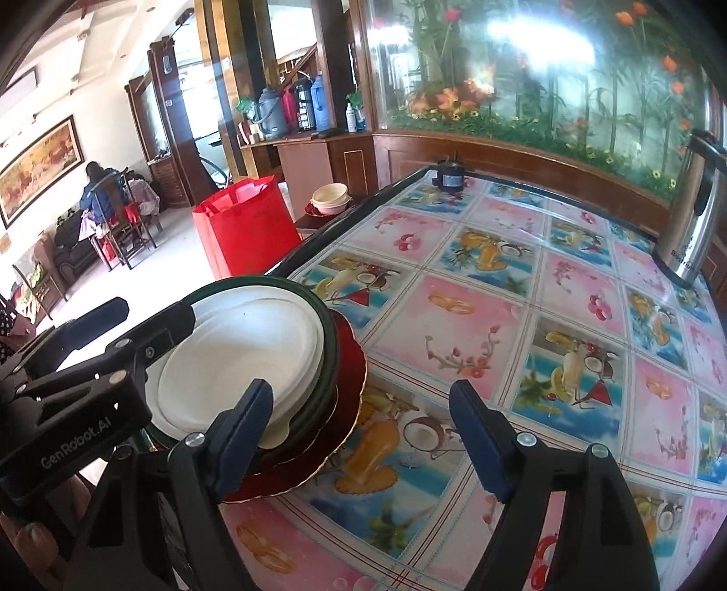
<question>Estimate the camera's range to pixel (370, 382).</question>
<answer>24.3cm</answer>
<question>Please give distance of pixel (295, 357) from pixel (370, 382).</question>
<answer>8.2cm</answer>
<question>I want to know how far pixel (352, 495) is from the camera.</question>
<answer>17.2cm</answer>
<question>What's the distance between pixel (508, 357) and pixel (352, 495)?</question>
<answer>18.7cm</answer>
